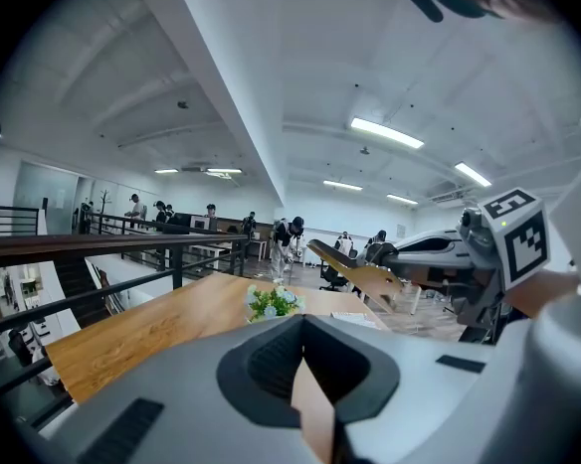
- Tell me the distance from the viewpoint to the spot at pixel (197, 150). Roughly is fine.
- 370 centimetres
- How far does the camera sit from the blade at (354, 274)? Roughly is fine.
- 17 centimetres
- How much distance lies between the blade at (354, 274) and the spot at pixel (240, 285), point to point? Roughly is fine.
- 80 centimetres
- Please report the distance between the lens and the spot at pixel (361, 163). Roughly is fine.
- 341 centimetres
